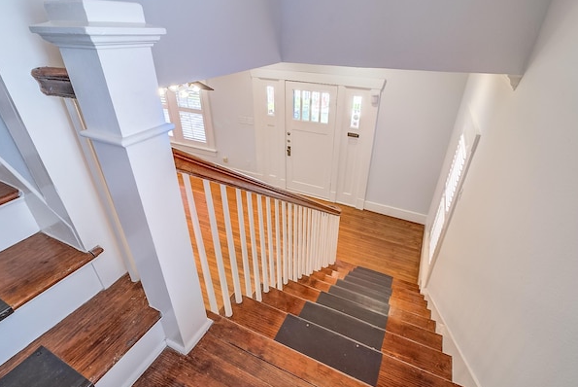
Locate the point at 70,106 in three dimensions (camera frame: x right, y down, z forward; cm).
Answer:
(-62, -24, 84)

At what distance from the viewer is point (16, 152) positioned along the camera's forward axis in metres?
0.89

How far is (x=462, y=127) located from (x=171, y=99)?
4.35m

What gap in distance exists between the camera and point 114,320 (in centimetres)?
104

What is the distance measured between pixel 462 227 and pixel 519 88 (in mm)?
921

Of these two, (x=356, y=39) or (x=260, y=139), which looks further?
(x=260, y=139)

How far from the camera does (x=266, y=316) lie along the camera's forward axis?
1.52 m

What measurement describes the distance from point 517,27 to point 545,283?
47.5 inches

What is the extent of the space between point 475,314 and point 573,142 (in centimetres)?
100

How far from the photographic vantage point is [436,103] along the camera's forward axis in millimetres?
3418

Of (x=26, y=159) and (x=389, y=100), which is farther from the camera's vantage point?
(x=389, y=100)

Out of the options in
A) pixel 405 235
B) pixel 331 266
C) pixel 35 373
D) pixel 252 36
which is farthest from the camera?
pixel 405 235

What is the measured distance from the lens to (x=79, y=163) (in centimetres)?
92

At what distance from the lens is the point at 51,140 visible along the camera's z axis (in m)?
0.84

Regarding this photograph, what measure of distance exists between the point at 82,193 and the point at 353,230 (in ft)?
11.5

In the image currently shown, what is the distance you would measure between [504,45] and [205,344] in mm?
2005

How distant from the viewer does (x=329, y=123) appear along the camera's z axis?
13.4 feet

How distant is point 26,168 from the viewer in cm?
91

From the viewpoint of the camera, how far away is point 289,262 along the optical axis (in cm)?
215

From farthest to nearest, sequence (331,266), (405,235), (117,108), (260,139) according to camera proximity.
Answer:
(260,139), (405,235), (331,266), (117,108)

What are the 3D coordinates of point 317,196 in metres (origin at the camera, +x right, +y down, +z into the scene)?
(0.45, 0.06, 4.68)

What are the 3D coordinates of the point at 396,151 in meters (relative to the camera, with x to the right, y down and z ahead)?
(1.43, -0.55, 3.86)

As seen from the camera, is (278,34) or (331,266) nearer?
(278,34)
